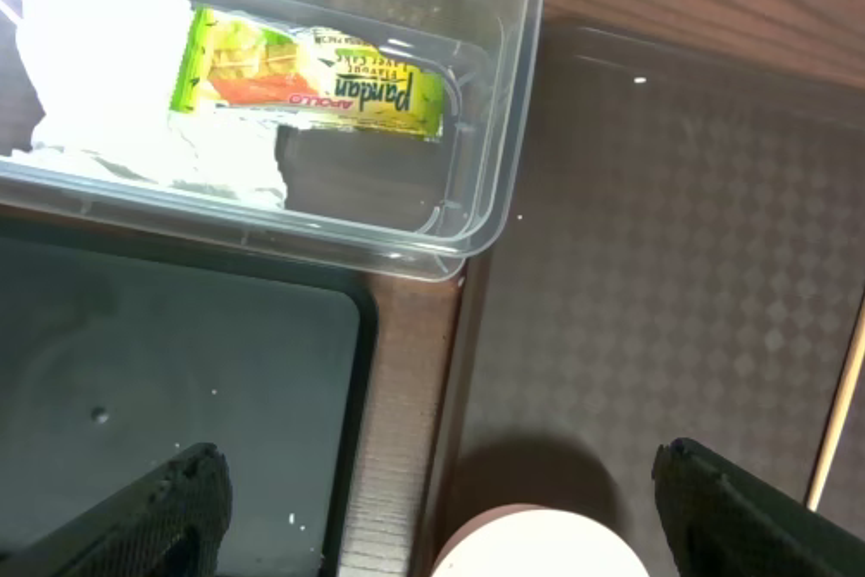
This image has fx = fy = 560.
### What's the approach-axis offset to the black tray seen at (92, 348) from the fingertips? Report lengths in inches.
Along the tool axis, the black tray seen at (92, 348) sits beyond the tool tip by 6.8 inches.

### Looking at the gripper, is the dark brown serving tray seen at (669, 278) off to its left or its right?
The side of the gripper that the dark brown serving tray seen at (669, 278) is on is the right.

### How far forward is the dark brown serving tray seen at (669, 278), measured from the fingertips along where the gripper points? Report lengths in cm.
The gripper's remaining advance to be level with the dark brown serving tray seen at (669, 278) is 22.8 centimeters.

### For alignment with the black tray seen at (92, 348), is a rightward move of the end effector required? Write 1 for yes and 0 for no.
0

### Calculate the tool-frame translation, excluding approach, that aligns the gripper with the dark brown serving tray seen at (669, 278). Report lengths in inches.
To line the gripper up with the dark brown serving tray seen at (669, 278) in its own frame, it should move 5.4 inches right and 3.0 inches down.

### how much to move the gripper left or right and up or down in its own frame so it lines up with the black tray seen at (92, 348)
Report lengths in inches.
The sideways and vertical offset from the gripper's axis to the black tray seen at (92, 348) is 7.2 inches left and 3.6 inches down.

